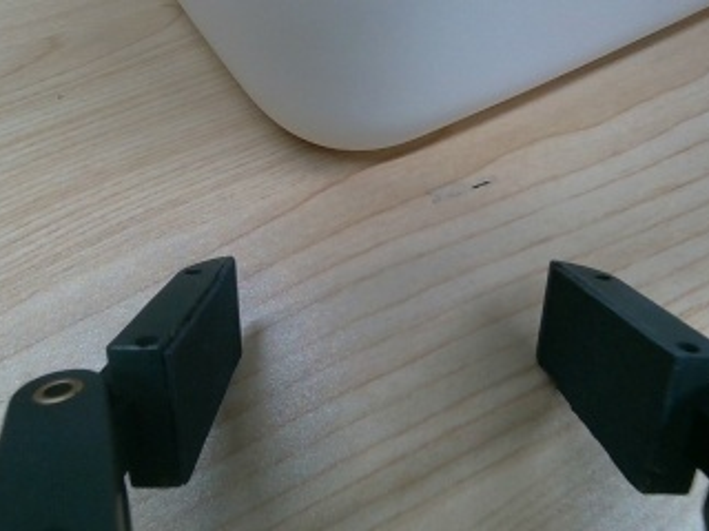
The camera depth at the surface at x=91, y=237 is 11.9 cm.
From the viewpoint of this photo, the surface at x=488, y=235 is 12.3 cm away.
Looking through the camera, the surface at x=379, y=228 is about 12.3 cm away.
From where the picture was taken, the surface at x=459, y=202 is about 12.8 cm away.
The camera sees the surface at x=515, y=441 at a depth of 9.9 cm.
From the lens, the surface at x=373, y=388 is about 10.3 cm away.
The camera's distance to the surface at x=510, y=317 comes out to 11.2 cm.
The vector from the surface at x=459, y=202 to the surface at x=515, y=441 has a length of 6.1 cm.
